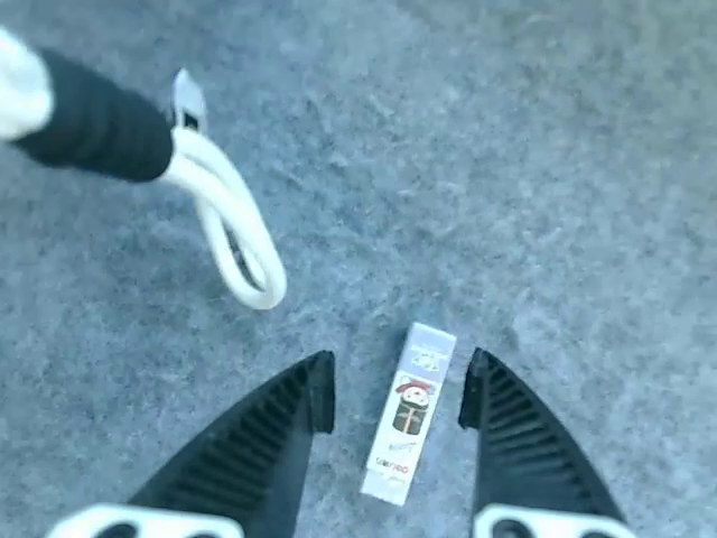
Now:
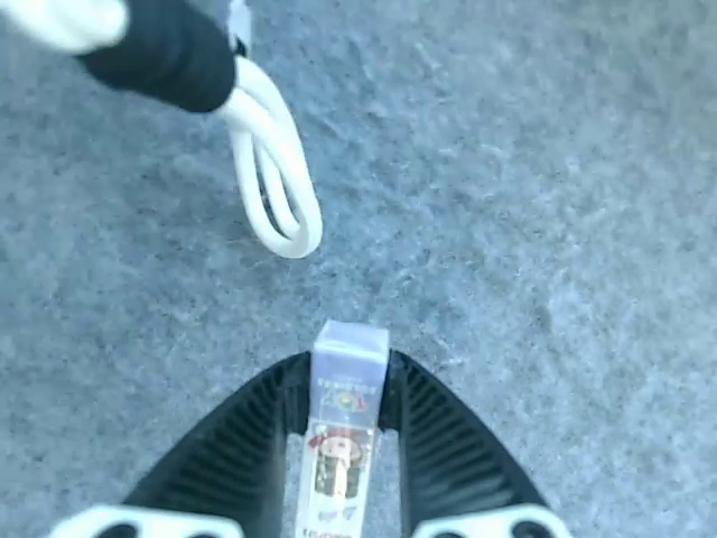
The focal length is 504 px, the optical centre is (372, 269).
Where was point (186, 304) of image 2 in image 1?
[173, 365]
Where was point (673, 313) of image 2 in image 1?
[644, 318]
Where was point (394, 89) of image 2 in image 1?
[352, 139]
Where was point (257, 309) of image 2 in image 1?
[242, 362]
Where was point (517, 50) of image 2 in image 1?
[462, 90]
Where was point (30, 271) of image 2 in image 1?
[21, 350]
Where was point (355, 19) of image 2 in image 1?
[307, 81]
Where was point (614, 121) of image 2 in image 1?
[562, 144]
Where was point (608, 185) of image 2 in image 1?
[562, 204]
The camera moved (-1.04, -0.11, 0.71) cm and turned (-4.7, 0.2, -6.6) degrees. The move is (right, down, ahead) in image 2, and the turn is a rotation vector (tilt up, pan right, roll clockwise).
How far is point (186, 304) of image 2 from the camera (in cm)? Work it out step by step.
Match in image 1: (173, 365)
Lens distortion: small
Corrected for the turn = (173, 365) rotated by (4.7, -0.2, 6.6) degrees = (166, 300)
Disparity in x = 166 − 186 = -20 px
Pixels from centre = 166 − 372 = -206 px
Depth = (focal length × move right − pixels from centre × move ahead) / disparity = (504 × (-1.04) − (-206) × 0.71) / (-20) = (-524.16 − (-146.26)) / (-20) = -377.9 / (-20) = 18.9 cm
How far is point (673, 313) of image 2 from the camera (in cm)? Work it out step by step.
Match in image 1: (644, 318)
Lens distortion: small
Corrected for the turn = (644, 318) rotated by (4.7, -0.2, 6.6) degrees = (635, 307)
Disparity in x = 635 − 673 = -38 px
Pixels from centre = 635 − 372 = 263 px
Depth = (focal length × move right − pixels from centre × move ahead) / disparity = (504 × (-1.04) − 263 × 0.71) / (-38) = (-524.16 − 186.73) / (-38) = -710.89 / (-38) = 18.7 cm
